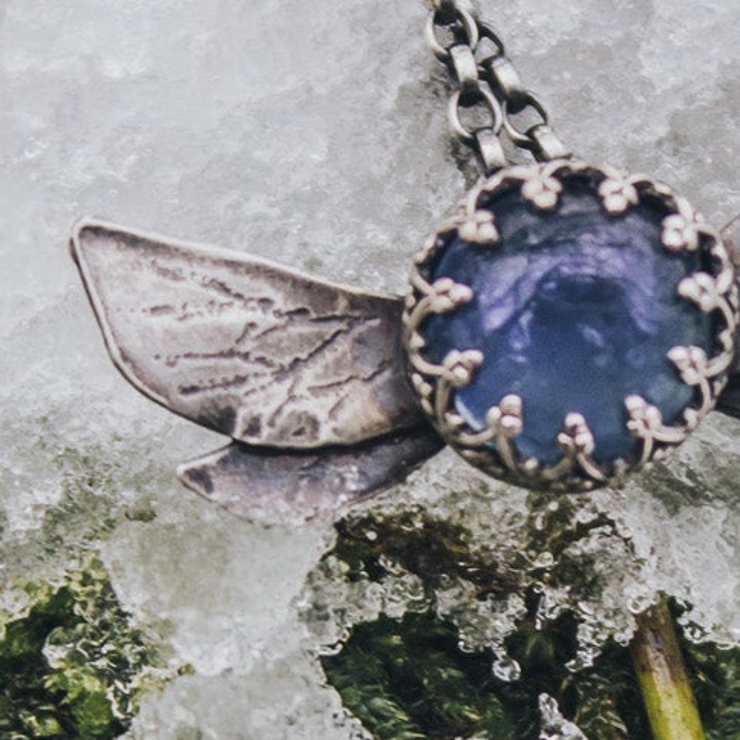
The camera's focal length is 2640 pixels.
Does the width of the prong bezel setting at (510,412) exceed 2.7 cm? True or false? false
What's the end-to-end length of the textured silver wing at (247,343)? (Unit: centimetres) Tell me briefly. About 1.5 cm.
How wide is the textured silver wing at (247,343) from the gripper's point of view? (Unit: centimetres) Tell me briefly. Somewhere near 0.7 cm.
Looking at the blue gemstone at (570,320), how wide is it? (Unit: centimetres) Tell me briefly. I'd put it at 1.1 cm.
